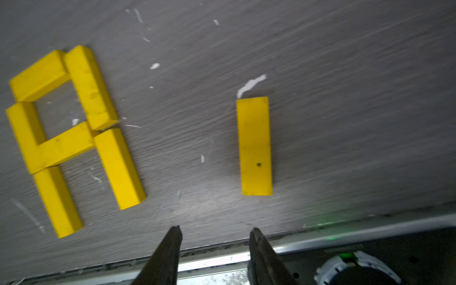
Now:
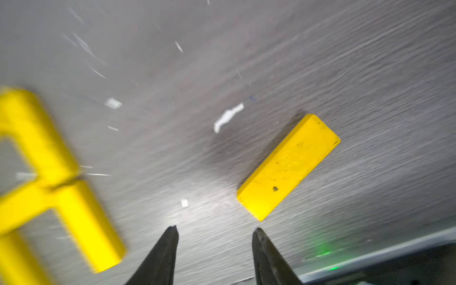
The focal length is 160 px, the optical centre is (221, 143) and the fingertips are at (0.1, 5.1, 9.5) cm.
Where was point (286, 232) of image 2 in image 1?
[291, 197]
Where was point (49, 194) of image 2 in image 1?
[91, 137]
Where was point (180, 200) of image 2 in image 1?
[199, 156]
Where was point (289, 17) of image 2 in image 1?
[316, 2]
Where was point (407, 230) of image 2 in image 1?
[413, 210]
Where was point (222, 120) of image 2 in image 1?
[245, 88]
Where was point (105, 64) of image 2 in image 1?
[151, 30]
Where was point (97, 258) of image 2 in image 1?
[122, 198]
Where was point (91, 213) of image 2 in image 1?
[123, 157]
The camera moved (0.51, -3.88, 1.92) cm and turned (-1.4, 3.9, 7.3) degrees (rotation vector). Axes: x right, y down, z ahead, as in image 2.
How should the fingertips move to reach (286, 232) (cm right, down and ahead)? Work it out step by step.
In image 1: (291, 197)
Lens distortion: small
Corrected for the turn = (291, 197) rotated by (1.4, -3.9, -7.3) degrees = (284, 183)
Shift in y = 183 − 232 = -49 px
Pixels from centre = 183 − 143 = 40 px
Depth = (focal length × move down − pixels from centre × move ahead) / shift = (160 × (-3.88) − 40 × 1.92) / (-49) = (-620.8 − 76.8) / (-49) = -697.6 / (-49) = 14.2 cm
Right of the camera ≈ 5.8 cm
Down from the camera ≈ 7.4 cm
Offset = (right, down, depth) − fingertips = (5.8, 7.4, 14.2) − (0.1, 5.1, 9.5) = (5.7, 2.3, 4.7) cm
Between the fingers? no
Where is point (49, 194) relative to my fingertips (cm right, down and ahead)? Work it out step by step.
In image 1: (91, 137)
Lens distortion: small, but non-square pixels can throw off triangulation
Depth by eye ≈ 15.7 cm
Right of the camera ≈ -16.9 cm
Down from the camera ≈ 4.7 cm
Offset = (right, down, depth) − fingertips = (-16.9, 4.7, 15.7) − (0.1, 5.1, 9.5) = (-17.0, -0.4, 6.2) cm
Between the fingers? no
